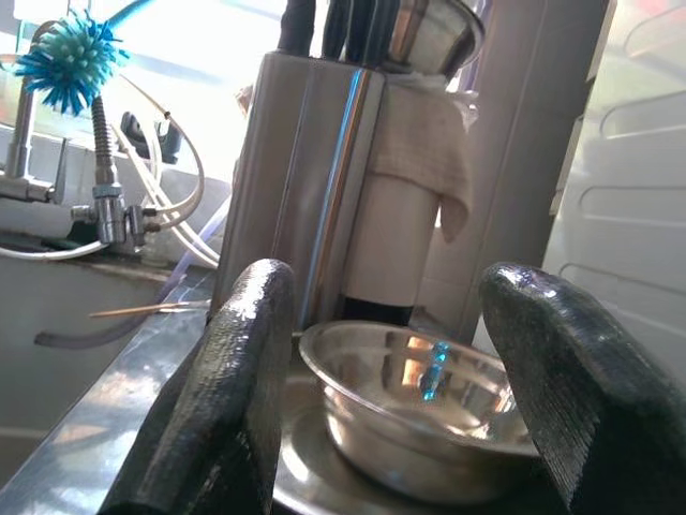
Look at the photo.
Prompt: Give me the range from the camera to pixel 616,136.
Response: 44 centimeters

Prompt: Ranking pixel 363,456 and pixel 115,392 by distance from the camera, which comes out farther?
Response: Pixel 115,392

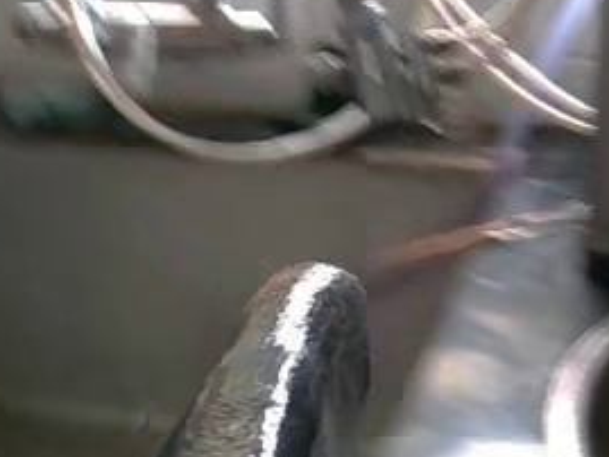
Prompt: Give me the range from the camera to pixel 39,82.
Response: 69 centimeters

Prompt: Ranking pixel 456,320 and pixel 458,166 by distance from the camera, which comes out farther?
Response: Pixel 458,166

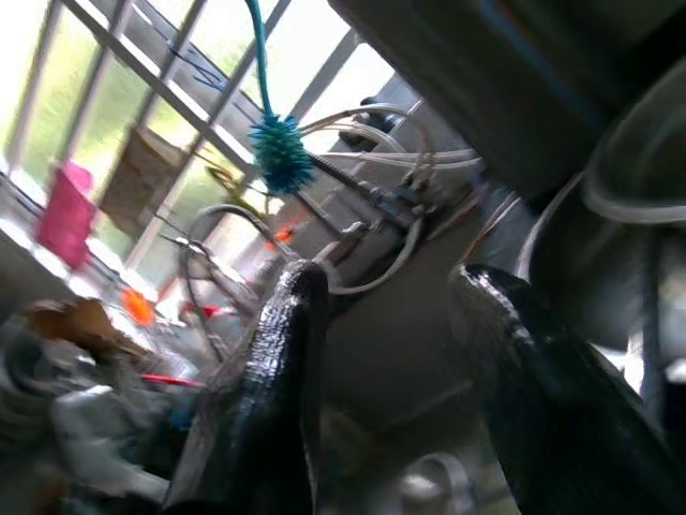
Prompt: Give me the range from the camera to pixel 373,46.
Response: 33 centimeters

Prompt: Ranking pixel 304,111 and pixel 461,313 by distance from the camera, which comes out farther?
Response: Pixel 304,111

